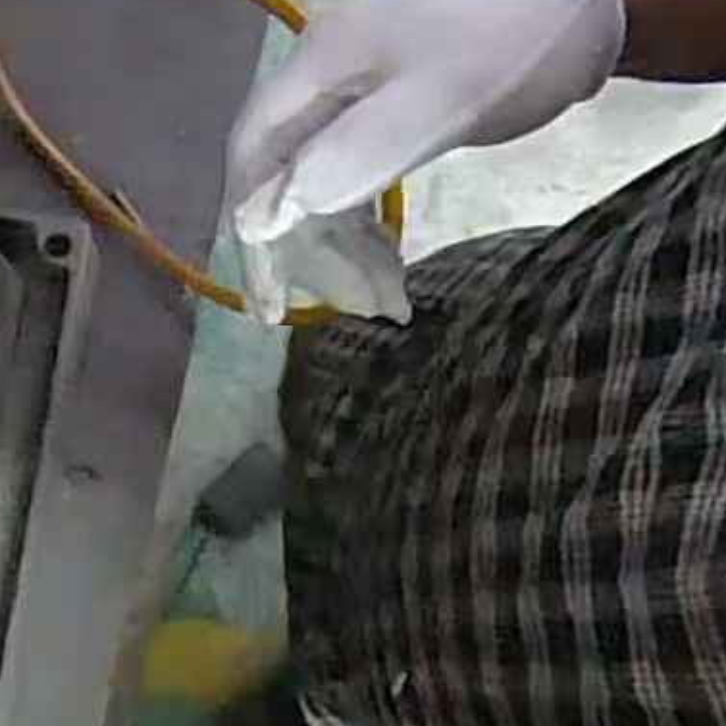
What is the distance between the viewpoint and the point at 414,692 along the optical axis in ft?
1.251

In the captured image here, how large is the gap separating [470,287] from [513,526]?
0.338 metres

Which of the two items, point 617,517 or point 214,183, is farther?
point 214,183

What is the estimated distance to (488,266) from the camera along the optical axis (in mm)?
667

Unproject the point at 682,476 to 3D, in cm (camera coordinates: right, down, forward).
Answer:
(7.1, 2.5, 27.8)

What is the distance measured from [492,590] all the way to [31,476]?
0.373m

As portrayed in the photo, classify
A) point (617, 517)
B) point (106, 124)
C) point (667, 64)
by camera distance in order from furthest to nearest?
point (106, 124) > point (667, 64) > point (617, 517)

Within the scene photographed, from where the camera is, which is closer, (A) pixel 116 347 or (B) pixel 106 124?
(A) pixel 116 347

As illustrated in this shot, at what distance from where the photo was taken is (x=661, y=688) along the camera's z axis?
0.274m

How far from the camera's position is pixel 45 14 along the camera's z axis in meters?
0.743

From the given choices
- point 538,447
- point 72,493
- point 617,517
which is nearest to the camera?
point 617,517

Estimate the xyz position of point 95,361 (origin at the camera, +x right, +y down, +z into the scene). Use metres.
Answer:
(-0.159, -0.001, 0.661)

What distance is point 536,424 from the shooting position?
34.2 cm

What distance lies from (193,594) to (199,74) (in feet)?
2.333

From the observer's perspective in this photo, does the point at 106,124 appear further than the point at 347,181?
Yes

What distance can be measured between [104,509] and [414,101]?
41.8cm

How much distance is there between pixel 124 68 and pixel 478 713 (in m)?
0.553

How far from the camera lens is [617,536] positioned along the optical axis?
29.5 centimetres

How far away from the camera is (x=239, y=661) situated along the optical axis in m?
1.300

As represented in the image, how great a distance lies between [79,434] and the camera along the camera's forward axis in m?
0.654

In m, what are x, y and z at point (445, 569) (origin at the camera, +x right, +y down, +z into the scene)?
(0.024, 0.063, 0.366)

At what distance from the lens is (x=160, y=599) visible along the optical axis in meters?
1.301

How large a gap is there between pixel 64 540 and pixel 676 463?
0.450 meters
